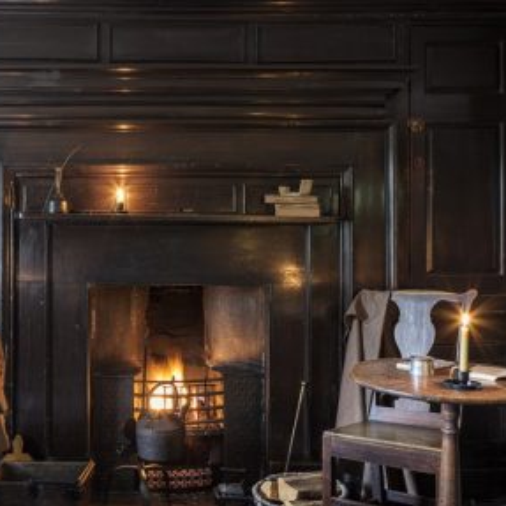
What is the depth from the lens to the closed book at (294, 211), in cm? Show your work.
Opposite edges: (274, 210), (320, 211)
Actual size across the line of sight ~ 22.1 cm
Apparent size = sqrt((320 - 274)**2 + (211 - 210)**2) = 46 px
Focal length ~ 730 px
Distance = focal length * actual size / apparent size = 730 * 22.1 / 46 = 350.7 cm
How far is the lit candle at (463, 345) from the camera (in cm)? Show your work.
Opposite edges: (465, 311), (462, 379)
Actual size across the line of sight ~ 22.9 cm
Apparent size = sqrt((465 - 462)**2 + (379 - 311)**2) = 68 px
Distance = focal length * actual size / apparent size = 730 * 22.9 / 68 = 245.8 cm
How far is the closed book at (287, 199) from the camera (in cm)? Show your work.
Opposite edges: (264, 199), (318, 199)
Actual size across the line of sight ~ 26.2 cm
Apparent size = 318 - 264 = 54 px
Distance = focal length * actual size / apparent size = 730 * 26.2 / 54 = 354.2 cm
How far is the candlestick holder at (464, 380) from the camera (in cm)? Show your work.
Opposite edges: (445, 379), (482, 388)
Actual size across the line of sight ~ 12.6 cm
Apparent size = sqrt((482 - 445)**2 + (388 - 379)**2) = 38 px
Distance = focal length * actual size / apparent size = 730 * 12.6 / 38 = 242.1 cm
